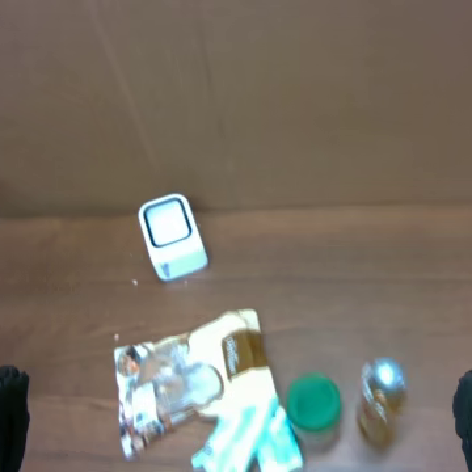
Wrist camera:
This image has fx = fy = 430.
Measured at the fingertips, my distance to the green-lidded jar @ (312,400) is 17 in.
